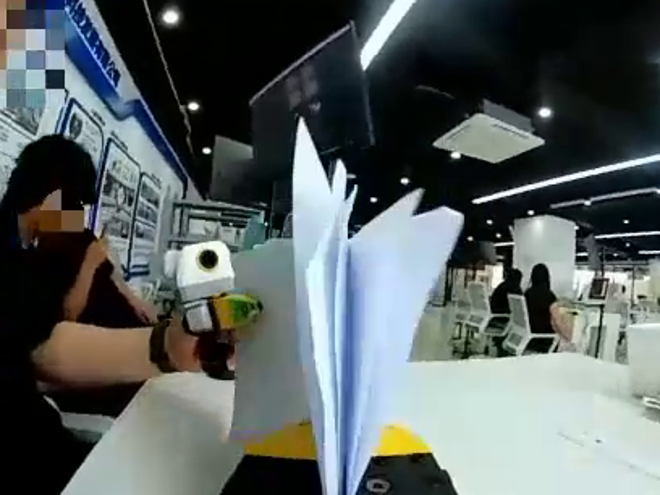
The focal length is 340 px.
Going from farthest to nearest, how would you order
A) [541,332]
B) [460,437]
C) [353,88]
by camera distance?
[541,332], [353,88], [460,437]

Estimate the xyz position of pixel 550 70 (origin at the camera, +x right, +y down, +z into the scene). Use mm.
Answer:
(1927, -1605, 2247)

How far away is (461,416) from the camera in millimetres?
439

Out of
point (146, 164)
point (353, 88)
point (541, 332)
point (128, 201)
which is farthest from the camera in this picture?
point (146, 164)

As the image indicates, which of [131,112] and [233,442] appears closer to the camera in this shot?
[233,442]

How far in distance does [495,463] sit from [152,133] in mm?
4107

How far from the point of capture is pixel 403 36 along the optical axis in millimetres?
2394

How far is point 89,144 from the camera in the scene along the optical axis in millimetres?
1977

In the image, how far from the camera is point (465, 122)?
2984 mm

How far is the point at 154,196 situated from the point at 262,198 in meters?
2.844

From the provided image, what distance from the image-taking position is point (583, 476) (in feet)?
0.739

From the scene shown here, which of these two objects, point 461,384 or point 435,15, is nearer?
point 461,384

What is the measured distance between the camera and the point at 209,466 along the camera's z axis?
26.1cm

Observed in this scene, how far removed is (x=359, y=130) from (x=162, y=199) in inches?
166.51

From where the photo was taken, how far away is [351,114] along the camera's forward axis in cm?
80.0

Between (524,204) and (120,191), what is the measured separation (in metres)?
6.040

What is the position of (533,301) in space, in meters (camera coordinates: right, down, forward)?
(1.870, 0.478, 2.716)

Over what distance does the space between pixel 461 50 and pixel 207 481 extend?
10.219 ft

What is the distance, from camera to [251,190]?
174.5 centimetres

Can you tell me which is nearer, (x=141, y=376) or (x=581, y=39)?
(x=141, y=376)

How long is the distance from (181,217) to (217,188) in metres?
4.055

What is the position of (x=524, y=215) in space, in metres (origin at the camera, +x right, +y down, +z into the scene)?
(3.539, -0.619, 5.478)

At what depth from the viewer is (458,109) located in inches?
128.62
